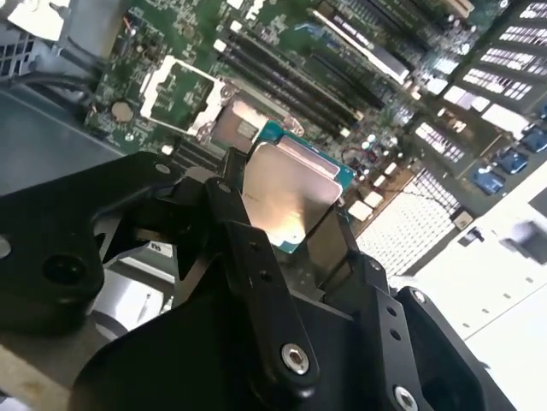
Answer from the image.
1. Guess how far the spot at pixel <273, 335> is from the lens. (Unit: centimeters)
6 centimeters from the camera.
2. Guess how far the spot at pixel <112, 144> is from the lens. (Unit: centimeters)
36 centimeters from the camera.
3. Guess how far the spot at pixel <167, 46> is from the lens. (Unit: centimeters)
31 centimeters from the camera.
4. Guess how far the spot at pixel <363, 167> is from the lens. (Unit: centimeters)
37 centimeters from the camera.
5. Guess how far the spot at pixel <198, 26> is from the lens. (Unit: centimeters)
30 centimeters from the camera.
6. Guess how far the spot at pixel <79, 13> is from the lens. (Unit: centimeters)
31 centimeters from the camera.
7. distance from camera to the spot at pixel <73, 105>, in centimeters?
About 35 centimeters.
